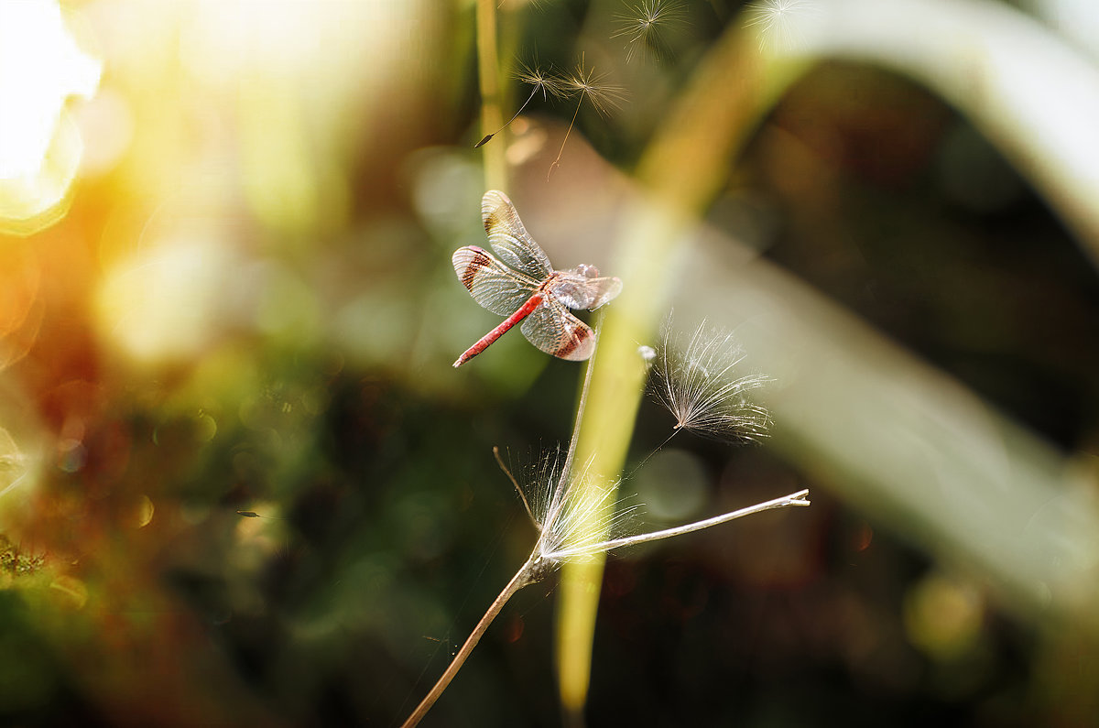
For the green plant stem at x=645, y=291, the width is 1.1 cm.
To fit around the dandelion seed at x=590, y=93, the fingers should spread 1.2 cm.
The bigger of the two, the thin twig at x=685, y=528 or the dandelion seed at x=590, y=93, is the thin twig.
